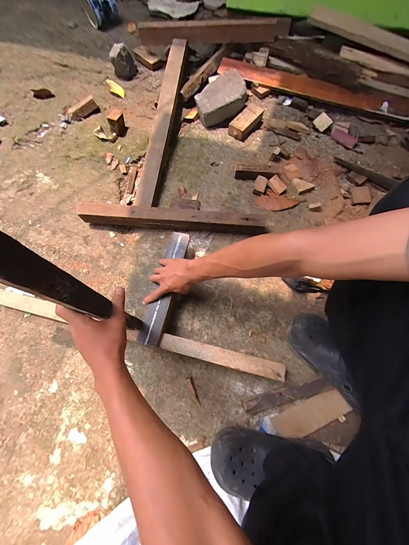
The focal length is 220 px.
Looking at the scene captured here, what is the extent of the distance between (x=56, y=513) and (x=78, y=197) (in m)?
0.85

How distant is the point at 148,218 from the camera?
2.160ft

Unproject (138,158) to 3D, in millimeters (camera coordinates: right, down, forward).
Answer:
(-254, -437, 850)

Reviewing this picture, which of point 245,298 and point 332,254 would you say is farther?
point 245,298

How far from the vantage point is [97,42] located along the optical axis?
1037 millimetres

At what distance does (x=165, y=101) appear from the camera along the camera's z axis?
0.82 metres

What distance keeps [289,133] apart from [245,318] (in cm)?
73.7

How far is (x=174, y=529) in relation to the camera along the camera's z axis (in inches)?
7.54

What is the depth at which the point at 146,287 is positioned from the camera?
2.176ft

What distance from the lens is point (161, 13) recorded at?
1.07 metres

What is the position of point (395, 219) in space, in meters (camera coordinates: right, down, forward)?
(0.209, -0.058, 0.244)

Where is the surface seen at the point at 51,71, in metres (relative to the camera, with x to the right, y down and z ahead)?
(-0.672, -0.883, 0.975)

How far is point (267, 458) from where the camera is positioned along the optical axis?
0.44 m

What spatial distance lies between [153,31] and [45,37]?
0.59 metres

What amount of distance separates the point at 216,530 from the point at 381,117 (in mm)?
1320

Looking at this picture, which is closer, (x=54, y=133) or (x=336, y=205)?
(x=336, y=205)

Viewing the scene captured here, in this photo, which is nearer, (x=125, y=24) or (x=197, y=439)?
(x=197, y=439)

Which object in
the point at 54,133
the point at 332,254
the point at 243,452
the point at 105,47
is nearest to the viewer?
the point at 332,254

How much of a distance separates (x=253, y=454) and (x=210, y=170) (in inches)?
32.37

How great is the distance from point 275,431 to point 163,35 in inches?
56.51

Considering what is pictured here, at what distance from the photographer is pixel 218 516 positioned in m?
0.21

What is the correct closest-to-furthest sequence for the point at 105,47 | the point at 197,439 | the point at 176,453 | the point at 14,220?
the point at 176,453
the point at 197,439
the point at 14,220
the point at 105,47

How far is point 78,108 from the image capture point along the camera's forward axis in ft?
2.86
